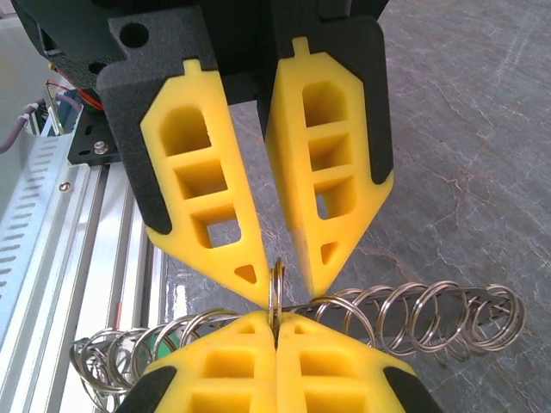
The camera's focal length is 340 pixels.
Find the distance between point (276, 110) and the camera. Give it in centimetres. 9.3 centimetres
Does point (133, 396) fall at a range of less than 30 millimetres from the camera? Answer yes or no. no
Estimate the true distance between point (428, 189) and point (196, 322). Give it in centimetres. 22.8 centimetres
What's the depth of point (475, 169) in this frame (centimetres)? 28.7 centimetres
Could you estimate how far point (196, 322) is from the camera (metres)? 0.116 metres
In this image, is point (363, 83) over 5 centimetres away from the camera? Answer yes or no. yes
